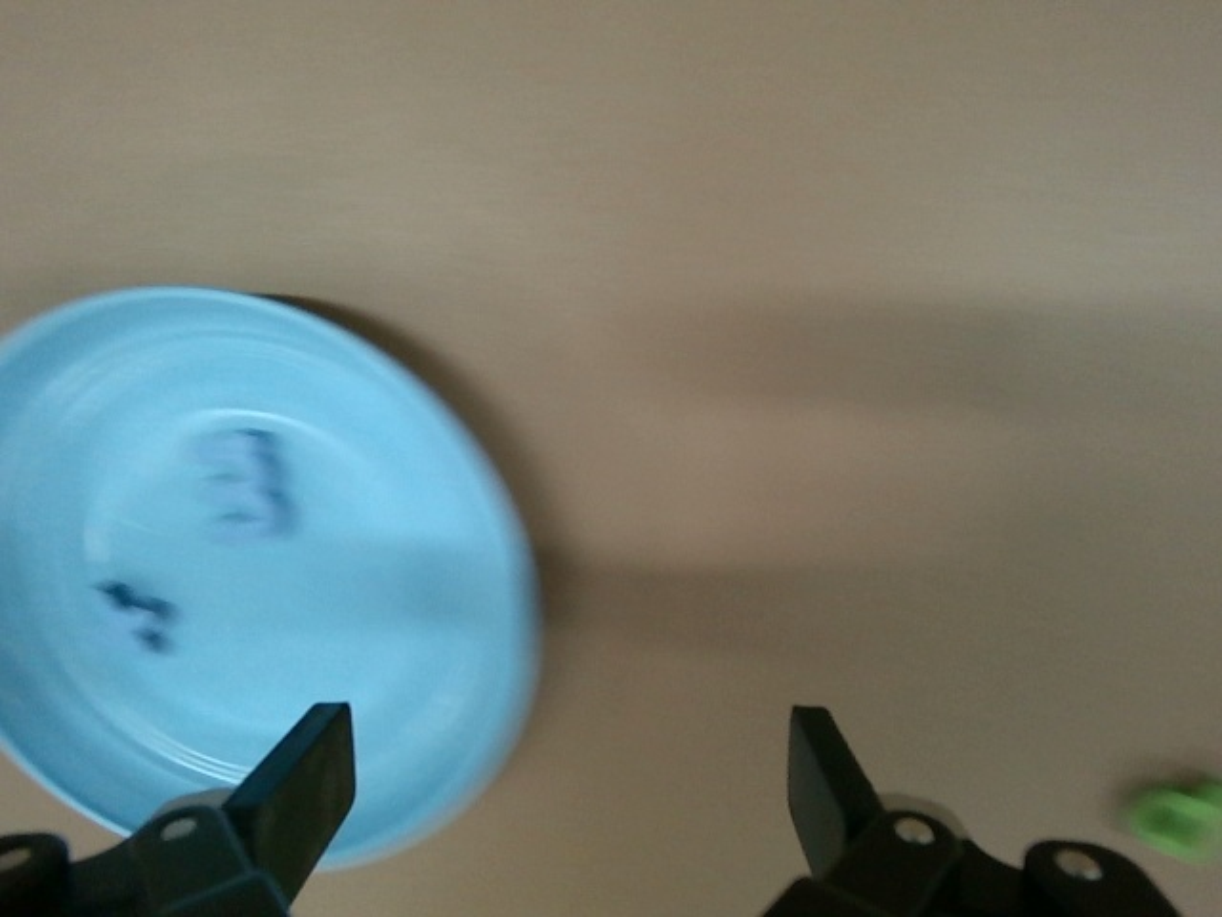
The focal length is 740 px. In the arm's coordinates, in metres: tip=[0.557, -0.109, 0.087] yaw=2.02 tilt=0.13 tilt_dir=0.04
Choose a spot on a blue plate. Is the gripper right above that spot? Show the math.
Blue plate: at (256, 526)
Where the gripper would land: (601, 592)
Offset right in the picture ≈ -0.114 m
Offset up in the picture ≈ 0.025 m
Picture right, in the arm's axes = (cos(yaw), sin(yaw)) = (cos(2.02), sin(2.02)) = (-0.434, 0.901)
Picture up, in the arm's axes = (-sin(yaw), cos(yaw)) = (-0.901, -0.434)
Move = offset right · picture right + offset up · picture up = -0.114 · (-0.434, 0.901) + 0.025 · (-0.901, -0.434) = (0.027, -0.114) m
Goal = tip + move = (0.557, -0.109) + (0.027, -0.114) = (0.584, -0.223) m
Length of the move = √(0.027² + (-0.114)²) = 0.117 m
Lined up (within 0.02 m)? 0.117 ≥ 0.02, so no
